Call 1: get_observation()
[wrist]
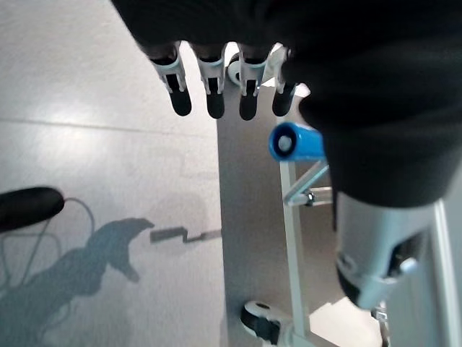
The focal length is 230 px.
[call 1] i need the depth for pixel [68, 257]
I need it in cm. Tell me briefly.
The distance from the camera to pixel [68, 257] is 45.9 centimeters.
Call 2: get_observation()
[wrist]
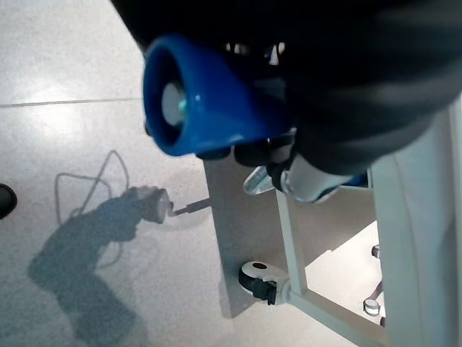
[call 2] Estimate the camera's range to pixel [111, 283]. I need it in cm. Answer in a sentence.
Relative to the camera, pixel [111, 283] sits at a depth of 47.4 centimeters.
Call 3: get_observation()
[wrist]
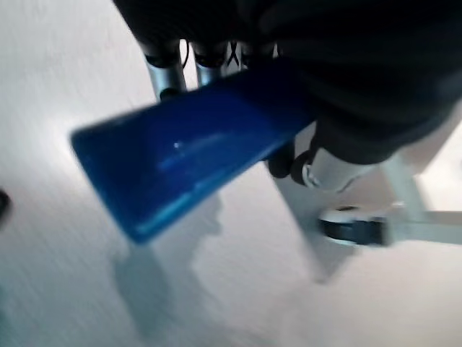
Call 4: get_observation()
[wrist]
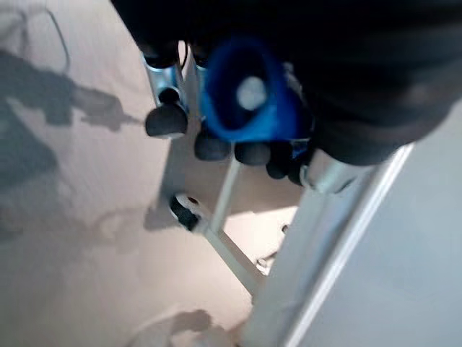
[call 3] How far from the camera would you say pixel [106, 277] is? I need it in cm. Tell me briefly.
The z-distance from the camera to pixel [106, 277] is 30.1 centimeters.
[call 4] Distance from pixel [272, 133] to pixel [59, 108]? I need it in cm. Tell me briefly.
The distance of pixel [59, 108] from pixel [272, 133] is about 48.2 centimeters.
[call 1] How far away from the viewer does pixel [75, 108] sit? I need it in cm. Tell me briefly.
The z-distance from the camera to pixel [75, 108] is 50.2 centimeters.
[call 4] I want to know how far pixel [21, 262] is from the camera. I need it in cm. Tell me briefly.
The photo places pixel [21, 262] at a depth of 49.5 centimeters.
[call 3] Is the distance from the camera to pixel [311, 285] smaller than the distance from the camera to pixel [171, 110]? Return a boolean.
False
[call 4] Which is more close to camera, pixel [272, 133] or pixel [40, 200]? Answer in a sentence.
Of pixel [272, 133] and pixel [40, 200], the camera is closer to pixel [272, 133].
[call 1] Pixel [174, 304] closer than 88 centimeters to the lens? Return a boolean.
True
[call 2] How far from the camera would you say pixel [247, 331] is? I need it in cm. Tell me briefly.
The camera's distance to pixel [247, 331] comes out to 65.1 centimeters.
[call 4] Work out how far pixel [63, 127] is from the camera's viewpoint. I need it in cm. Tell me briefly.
The distance from the camera to pixel [63, 127] is 42.5 centimeters.
